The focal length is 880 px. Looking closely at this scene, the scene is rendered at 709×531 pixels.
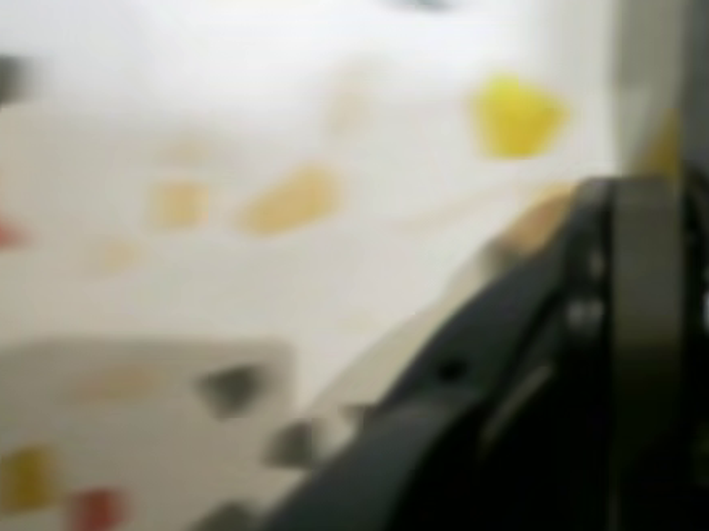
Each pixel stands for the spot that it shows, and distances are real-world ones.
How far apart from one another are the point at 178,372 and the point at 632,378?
0.061 metres

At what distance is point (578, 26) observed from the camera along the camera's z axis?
0.114m

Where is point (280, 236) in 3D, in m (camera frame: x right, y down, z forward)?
(-0.009, -0.004, 0.123)

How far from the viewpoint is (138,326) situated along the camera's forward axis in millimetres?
127

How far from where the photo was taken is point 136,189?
126 mm

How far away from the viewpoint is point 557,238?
0.106 metres

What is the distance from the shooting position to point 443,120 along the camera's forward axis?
0.118m

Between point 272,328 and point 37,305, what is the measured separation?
29mm

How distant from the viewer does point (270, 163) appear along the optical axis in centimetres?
12.3

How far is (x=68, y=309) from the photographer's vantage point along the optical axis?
0.128 meters

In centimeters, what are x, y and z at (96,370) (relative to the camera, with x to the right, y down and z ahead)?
(-3.1, 1.4, 12.8)

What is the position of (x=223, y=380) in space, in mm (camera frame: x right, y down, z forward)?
(-16, 15, 125)

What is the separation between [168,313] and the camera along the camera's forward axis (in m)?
0.126

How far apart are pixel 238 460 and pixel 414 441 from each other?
50 millimetres

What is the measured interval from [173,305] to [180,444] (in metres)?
0.018

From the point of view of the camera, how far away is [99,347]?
0.419 feet

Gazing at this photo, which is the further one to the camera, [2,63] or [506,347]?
[2,63]

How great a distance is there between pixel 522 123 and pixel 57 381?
68 mm

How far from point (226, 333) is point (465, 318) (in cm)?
3.9

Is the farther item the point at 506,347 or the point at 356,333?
the point at 356,333

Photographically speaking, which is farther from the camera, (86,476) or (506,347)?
(86,476)
